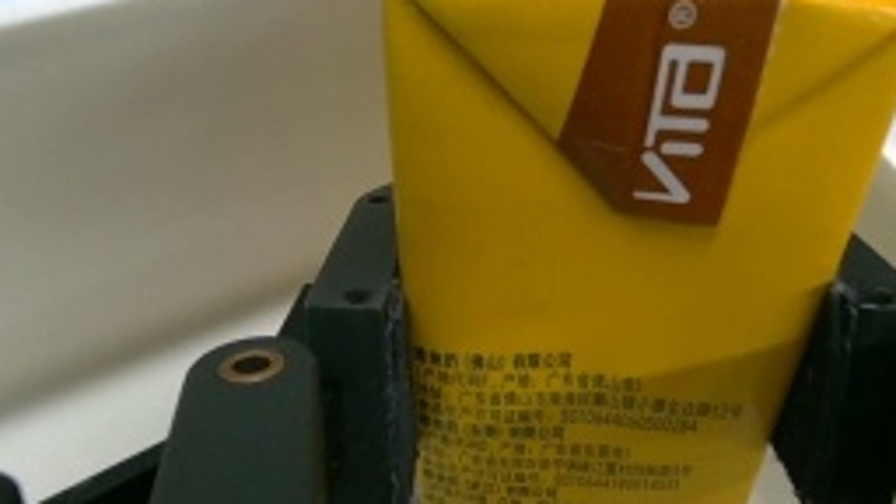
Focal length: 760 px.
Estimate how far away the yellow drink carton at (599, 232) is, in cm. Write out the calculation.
Physical size ≈ 4.4 cm
Endpoints: (397, 232), (852, 232)
Size in the image = 852 − 397 = 455 px
Depth = focal length × physical size / size in the image = 760 × 4.4 / 455 = 7.3 cm
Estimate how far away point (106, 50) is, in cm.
10.1
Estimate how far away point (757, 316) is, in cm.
7.7
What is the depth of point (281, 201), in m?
0.144
